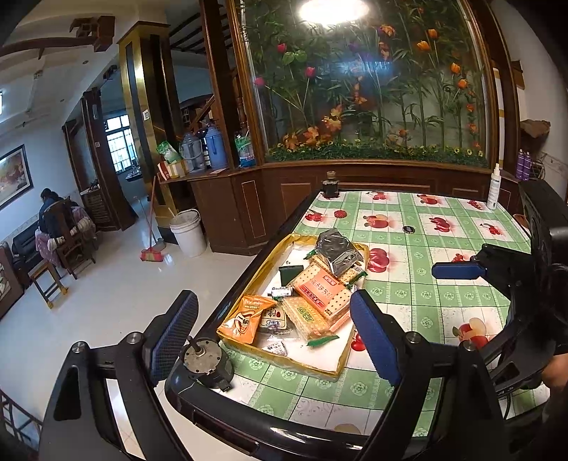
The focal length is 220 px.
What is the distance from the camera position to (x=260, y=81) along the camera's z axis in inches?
52.57

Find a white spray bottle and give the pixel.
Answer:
(494, 187)

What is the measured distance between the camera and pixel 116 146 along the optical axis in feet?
13.279

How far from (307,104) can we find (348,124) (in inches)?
12.31

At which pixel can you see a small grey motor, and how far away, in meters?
(206, 362), 0.235 meters

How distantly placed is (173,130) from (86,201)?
2976mm

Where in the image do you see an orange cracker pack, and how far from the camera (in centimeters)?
(322,289), 33.9 centimeters

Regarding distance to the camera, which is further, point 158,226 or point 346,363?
point 158,226

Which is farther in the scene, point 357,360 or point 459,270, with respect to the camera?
point 357,360

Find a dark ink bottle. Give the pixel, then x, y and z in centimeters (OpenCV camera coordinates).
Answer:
[329, 184], at (16.9, -16.9, 78.2)

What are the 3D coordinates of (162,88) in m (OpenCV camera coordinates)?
(-1.218, -1.462, 1.650)

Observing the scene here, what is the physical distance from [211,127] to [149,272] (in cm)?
148.9

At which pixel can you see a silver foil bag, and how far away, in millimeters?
[336,248], 369 millimeters

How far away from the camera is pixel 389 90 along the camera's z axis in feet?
3.613

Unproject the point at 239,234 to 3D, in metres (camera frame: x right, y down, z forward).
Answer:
(-0.365, 0.037, 1.796)

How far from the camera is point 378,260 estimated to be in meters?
0.454

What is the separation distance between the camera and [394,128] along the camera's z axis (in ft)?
4.049

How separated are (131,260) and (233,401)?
252.3 centimetres

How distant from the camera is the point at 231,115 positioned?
5.099ft

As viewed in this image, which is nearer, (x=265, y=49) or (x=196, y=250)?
(x=265, y=49)

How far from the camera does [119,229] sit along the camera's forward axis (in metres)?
3.013

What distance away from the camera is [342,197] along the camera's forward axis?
2.611 feet

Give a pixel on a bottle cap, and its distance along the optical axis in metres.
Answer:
[408, 229], 0.535 metres
